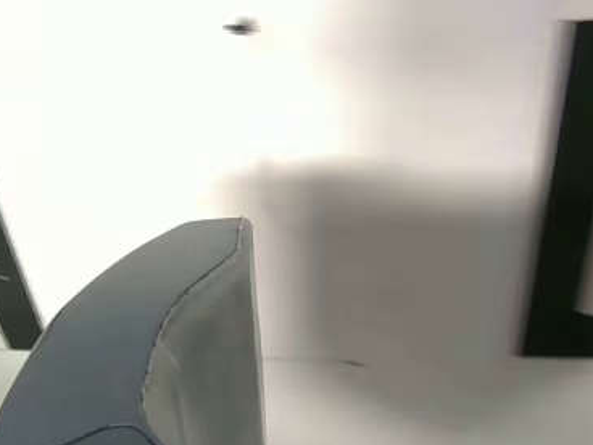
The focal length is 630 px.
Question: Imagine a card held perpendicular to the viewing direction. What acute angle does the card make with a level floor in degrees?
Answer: 29

